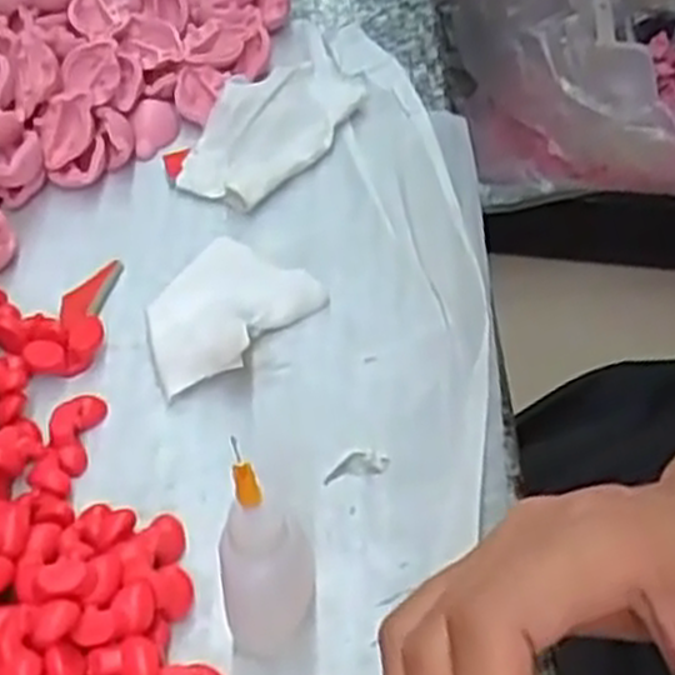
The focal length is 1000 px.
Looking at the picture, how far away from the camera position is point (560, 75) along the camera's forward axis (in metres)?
1.249

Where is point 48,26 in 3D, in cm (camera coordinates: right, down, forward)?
(-13.5, -14.5, 45.0)

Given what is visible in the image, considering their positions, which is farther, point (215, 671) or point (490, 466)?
point (490, 466)

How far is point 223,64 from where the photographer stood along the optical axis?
0.471m

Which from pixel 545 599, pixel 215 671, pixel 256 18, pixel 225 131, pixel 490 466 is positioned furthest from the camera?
pixel 256 18

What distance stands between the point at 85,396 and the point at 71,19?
0.198 m

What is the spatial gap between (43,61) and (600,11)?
1.303 metres

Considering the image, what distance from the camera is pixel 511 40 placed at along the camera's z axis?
1374 mm

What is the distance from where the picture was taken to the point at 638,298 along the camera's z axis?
133.6 centimetres

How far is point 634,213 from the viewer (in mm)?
1328

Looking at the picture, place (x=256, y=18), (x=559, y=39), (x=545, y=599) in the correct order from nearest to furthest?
(x=545, y=599)
(x=256, y=18)
(x=559, y=39)

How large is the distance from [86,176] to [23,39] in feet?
0.222

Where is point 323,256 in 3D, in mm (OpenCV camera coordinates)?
(-6, -33, 410)

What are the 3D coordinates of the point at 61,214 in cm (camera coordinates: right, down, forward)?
(-12.4, -5.5, 43.9)

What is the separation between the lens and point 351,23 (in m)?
0.516

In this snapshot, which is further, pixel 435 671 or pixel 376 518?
pixel 376 518

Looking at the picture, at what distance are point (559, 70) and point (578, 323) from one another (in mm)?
326

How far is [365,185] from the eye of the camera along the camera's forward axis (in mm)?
434

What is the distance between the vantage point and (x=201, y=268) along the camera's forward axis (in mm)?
397

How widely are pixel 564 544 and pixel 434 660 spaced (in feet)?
0.120

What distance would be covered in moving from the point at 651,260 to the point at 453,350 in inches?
40.69

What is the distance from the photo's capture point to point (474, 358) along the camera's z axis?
37.4 centimetres

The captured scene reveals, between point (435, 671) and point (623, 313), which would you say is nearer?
point (435, 671)
